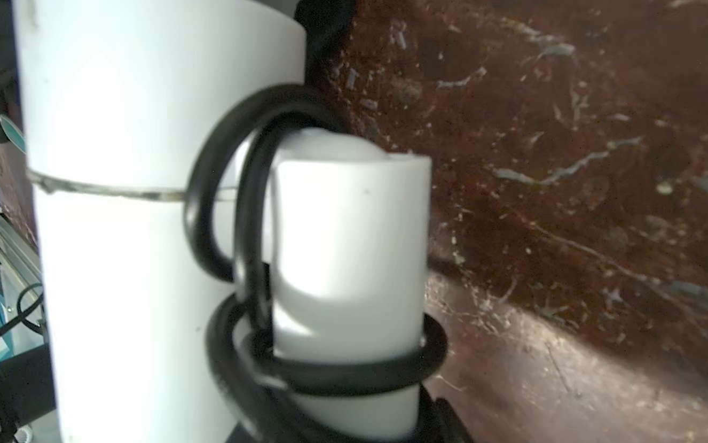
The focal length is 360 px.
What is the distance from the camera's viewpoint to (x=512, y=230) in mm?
119

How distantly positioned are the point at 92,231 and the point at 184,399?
42 mm

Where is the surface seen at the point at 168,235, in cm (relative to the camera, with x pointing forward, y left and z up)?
(7.5, 3.9, -0.3)

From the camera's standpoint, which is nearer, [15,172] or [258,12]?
[258,12]

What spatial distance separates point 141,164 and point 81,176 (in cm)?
1.3

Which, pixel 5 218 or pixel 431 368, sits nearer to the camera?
pixel 431 368

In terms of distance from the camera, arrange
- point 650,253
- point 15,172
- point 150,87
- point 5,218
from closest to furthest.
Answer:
point 150,87
point 650,253
point 15,172
point 5,218

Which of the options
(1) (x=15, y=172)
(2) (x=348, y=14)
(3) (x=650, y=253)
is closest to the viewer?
(3) (x=650, y=253)

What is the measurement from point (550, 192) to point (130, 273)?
0.375 ft

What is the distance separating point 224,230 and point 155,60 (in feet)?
0.11

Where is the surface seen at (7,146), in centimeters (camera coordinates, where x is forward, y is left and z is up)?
(41.3, 40.9, 8.3)

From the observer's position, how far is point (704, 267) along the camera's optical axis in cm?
9.5

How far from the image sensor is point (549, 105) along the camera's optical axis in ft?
0.35

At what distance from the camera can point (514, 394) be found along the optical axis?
0.428ft

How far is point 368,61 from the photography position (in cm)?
13.4

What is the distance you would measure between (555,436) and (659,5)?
12.3 centimetres

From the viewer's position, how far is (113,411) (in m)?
0.08

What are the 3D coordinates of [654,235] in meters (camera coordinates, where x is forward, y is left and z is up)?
(0.099, -0.081, -0.003)

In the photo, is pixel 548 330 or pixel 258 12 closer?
pixel 258 12

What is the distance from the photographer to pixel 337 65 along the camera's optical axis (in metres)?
0.14

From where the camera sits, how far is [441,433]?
82 millimetres

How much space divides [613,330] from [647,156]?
0.05 metres

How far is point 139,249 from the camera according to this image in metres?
0.07
